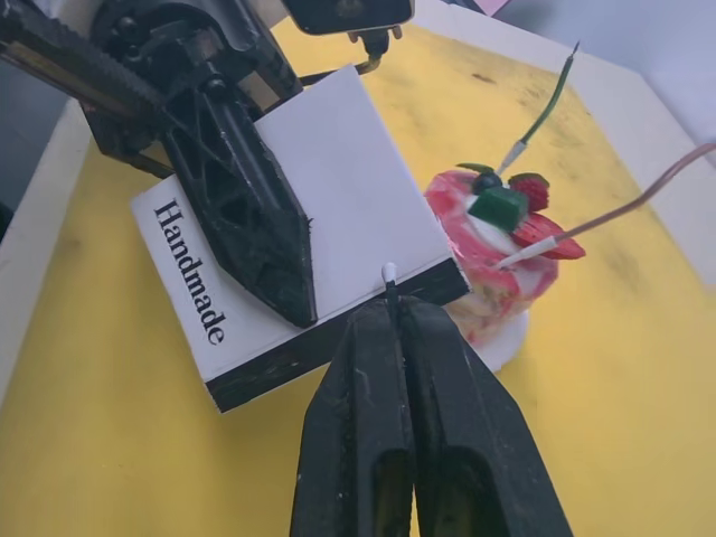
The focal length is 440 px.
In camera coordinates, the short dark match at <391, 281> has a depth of 10.8 centimeters.
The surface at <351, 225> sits 11.4 centimeters from the camera.
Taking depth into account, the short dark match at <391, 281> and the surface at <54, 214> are 19.6 centimeters apart.
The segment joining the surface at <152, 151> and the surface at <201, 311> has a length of 5.2 centimeters.
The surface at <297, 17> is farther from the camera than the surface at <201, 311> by 2.1 centimeters.
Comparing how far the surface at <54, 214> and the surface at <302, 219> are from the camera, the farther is the surface at <54, 214>.
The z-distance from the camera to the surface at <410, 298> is 10.0 centimeters.
